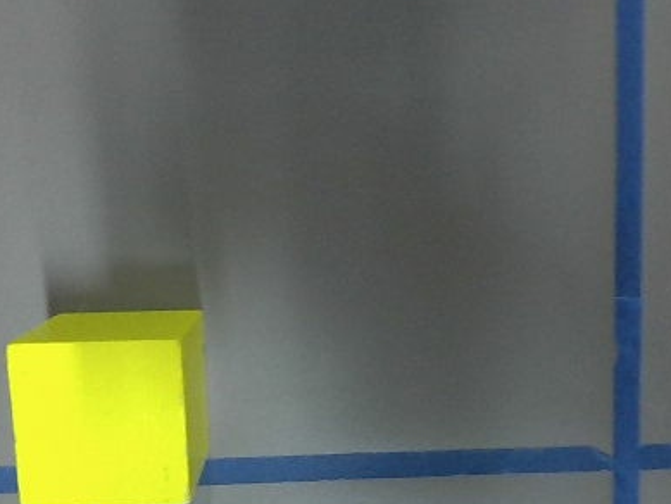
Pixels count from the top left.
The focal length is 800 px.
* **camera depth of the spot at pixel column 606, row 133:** 27.6 centimetres
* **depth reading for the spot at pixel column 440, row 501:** 28.7 centimetres
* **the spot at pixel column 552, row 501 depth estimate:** 28.9 centimetres
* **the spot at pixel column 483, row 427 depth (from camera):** 28.5 centimetres
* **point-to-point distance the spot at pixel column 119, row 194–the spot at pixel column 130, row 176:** 0.7 centimetres
